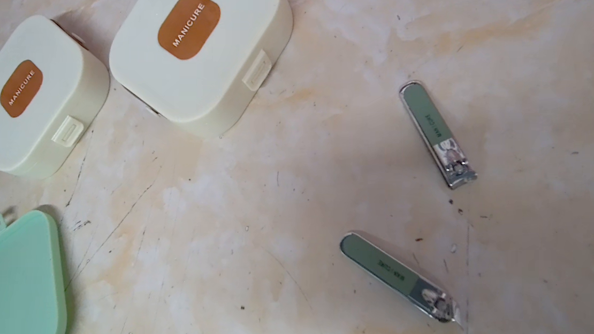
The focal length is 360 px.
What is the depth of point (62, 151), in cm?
28.4
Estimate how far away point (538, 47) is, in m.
0.18
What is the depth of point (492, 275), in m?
0.16
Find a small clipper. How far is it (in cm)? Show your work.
Location: (452, 162)
Edge pixels: (405, 84), (464, 183)
Size in pixels = √((464 − 405)² + (183 − 84)²) = 115 px
Physical size ≈ 5.8 cm
Distance from the camera = focal length × physical size / size in pixels = 360 × 5.8 / 115 = 18.2 cm
